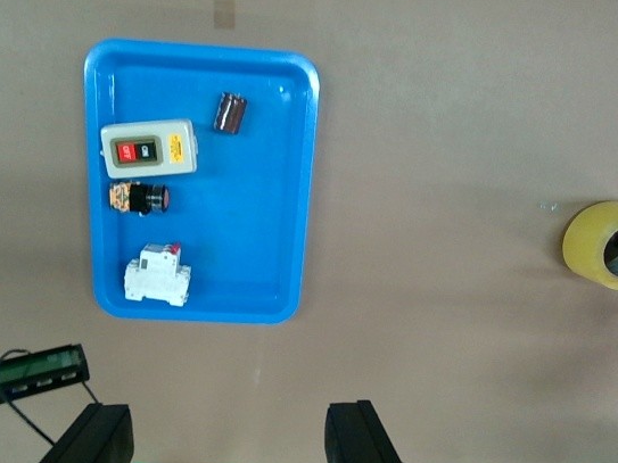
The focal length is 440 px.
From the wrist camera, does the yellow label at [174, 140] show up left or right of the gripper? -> The yellow label at [174, 140]? left.
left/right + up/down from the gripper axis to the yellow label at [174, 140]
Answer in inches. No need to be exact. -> Shift 3 inches to the left and 7 inches up.
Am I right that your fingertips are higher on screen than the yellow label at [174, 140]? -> No.
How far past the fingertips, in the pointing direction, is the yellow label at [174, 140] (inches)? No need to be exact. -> 13 inches more.
